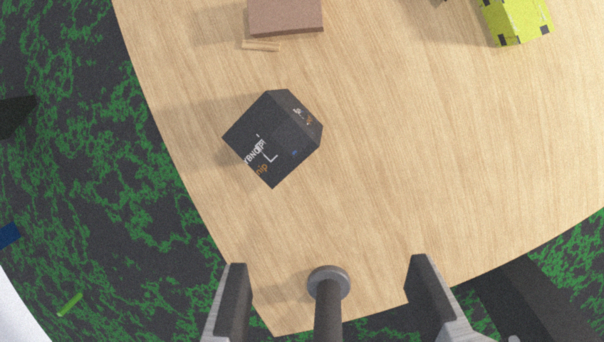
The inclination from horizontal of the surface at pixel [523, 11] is 0 deg.
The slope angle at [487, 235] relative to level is 0 deg.
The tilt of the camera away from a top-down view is 17 deg.
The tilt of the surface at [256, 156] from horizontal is 0 deg.
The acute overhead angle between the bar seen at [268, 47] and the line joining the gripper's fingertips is 9 deg.
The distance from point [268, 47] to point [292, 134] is 21.6 cm.
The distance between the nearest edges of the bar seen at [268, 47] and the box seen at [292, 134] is 6.5 cm.
